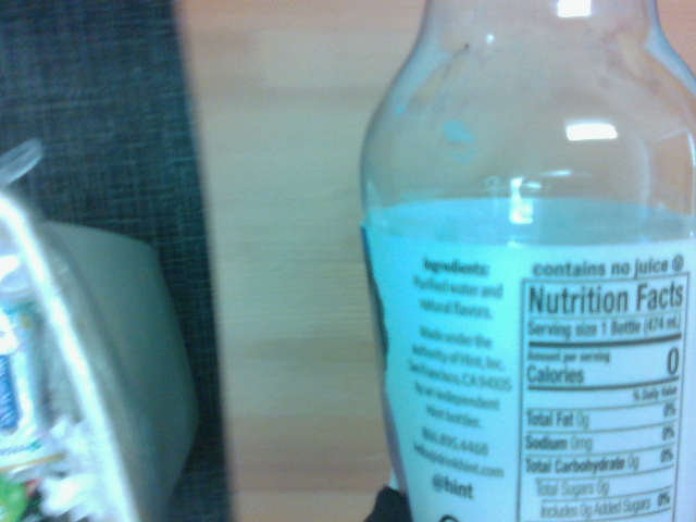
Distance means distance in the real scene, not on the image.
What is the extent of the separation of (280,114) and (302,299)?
0.097 m

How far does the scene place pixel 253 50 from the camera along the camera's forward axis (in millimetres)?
345

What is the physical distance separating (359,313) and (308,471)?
86 millimetres

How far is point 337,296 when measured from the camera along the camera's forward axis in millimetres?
346

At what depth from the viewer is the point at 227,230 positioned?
344 mm

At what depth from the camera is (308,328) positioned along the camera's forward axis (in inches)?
13.58

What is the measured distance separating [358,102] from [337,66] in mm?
21

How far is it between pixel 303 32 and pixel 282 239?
10.9 centimetres

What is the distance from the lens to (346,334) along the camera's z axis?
13.61 inches

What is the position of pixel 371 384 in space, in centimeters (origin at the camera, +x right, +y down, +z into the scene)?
(1.2, 6.8, 34.6)

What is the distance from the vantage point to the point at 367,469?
346 mm

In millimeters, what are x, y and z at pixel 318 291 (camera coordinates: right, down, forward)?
(-16, 20, 345)

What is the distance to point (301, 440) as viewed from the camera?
0.345 m

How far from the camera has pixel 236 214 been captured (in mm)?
344

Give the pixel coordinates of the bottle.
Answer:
(544, 271)
